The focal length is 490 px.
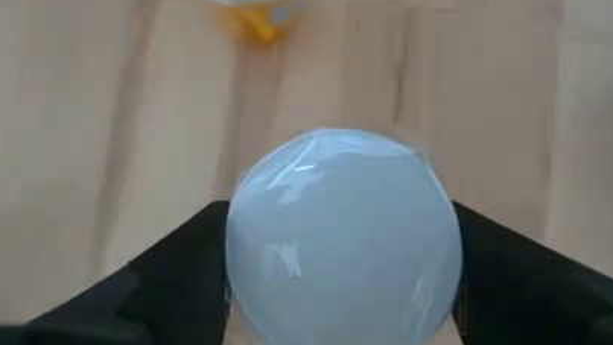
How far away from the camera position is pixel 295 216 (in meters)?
0.10

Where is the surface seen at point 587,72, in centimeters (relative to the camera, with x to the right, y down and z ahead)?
(12.0, -4.3, 21.0)

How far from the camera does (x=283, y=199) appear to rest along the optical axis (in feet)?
0.31

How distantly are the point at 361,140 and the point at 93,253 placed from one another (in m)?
0.15

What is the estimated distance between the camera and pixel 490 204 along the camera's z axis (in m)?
0.21

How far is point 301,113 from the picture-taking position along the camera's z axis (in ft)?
0.67

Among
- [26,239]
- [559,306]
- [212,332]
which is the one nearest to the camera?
[559,306]

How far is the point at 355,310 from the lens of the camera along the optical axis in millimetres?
93

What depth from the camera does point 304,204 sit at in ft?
0.31

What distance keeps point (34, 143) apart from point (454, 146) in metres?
0.17

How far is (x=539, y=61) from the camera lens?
0.21 metres

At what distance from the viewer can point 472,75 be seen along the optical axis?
0.682 ft

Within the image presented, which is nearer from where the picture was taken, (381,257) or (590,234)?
(381,257)

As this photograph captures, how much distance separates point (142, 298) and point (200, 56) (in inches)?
6.14

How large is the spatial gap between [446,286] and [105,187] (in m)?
0.15

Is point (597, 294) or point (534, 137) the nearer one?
point (597, 294)

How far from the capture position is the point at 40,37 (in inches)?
7.99

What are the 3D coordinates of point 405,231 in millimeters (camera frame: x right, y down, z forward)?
(18, 11, 94)

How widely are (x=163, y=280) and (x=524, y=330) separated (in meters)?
0.05

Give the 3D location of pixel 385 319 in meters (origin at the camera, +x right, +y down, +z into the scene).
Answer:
(0.015, 0.027, 0.093)

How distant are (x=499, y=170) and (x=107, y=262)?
0.17 metres

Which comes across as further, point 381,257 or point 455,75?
point 455,75

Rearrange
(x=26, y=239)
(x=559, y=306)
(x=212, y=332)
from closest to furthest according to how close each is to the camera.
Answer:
1. (x=559, y=306)
2. (x=212, y=332)
3. (x=26, y=239)
